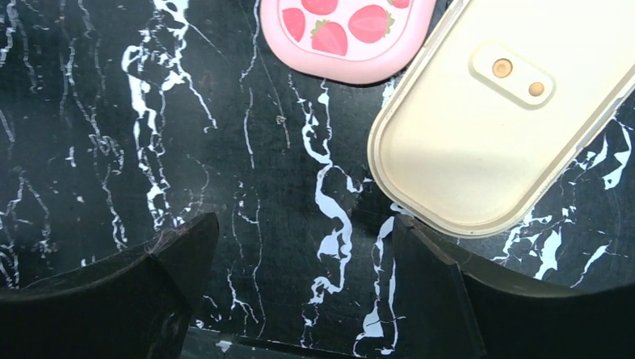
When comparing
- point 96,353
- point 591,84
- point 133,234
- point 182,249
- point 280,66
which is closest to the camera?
point 96,353

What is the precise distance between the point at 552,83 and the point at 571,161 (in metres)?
0.044

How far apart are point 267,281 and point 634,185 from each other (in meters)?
0.229

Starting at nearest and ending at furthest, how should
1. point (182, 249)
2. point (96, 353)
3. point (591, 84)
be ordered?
point (96, 353)
point (182, 249)
point (591, 84)

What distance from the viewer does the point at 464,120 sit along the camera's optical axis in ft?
0.652

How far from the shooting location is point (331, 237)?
0.235 metres

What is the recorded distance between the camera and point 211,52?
23.9cm

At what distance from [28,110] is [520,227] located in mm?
378

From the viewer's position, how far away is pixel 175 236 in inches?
4.41

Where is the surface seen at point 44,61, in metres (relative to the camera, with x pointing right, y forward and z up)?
(-0.217, 0.277, 0.094)

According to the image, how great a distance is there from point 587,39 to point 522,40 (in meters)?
0.031

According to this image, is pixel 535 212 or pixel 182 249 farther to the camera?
pixel 535 212

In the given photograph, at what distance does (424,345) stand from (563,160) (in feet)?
0.461

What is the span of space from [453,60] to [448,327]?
15.7cm

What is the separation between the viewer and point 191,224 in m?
0.126

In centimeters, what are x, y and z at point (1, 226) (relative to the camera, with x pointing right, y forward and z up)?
(-28.6, 31.5, -4.2)

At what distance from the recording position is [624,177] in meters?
0.187

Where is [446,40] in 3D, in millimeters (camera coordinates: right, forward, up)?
(72, 194, 77)

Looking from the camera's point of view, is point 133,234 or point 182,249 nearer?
point 182,249

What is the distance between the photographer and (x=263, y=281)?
0.253 meters

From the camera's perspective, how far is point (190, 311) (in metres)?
0.120

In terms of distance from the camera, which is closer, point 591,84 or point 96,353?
point 96,353

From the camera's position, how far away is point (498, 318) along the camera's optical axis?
63 millimetres
